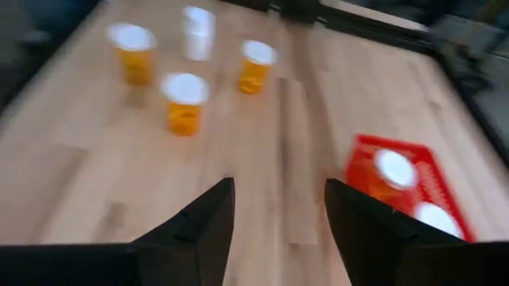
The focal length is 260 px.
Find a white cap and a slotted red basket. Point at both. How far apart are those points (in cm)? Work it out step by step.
White cap: at (184, 87), depth: about 28.6 cm
Slotted red basket: at (432, 191), depth: about 31.4 cm
Offset in the image plane: about 31.9 cm
Depth offset = 31.4 - 28.6 = 2.8 cm
Straight-line distance = sqrt(offset in the image plane^2 + depth offset^2) = sqrt(31.9^2 + 2.8^2) = 32.0 cm
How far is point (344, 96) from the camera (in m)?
0.46
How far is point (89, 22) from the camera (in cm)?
41.1
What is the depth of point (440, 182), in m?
0.31
